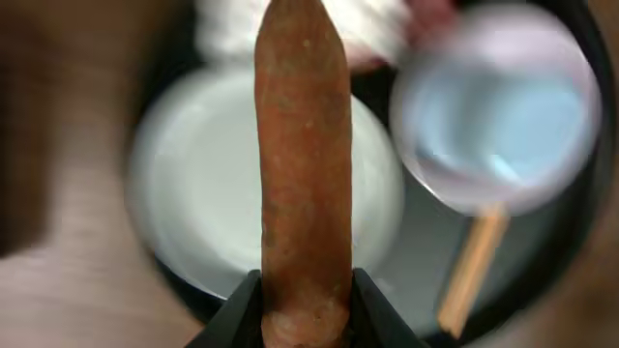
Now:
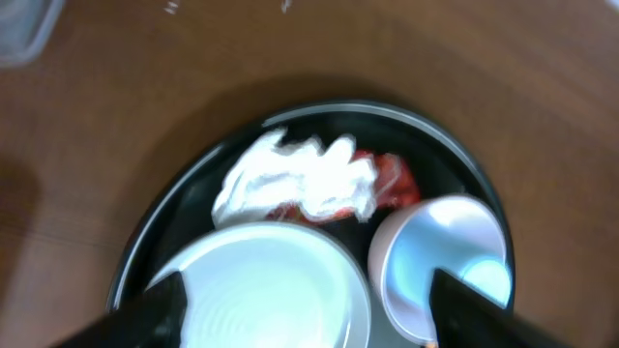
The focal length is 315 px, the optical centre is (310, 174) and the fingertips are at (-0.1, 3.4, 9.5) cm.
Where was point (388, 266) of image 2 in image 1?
[415, 128]
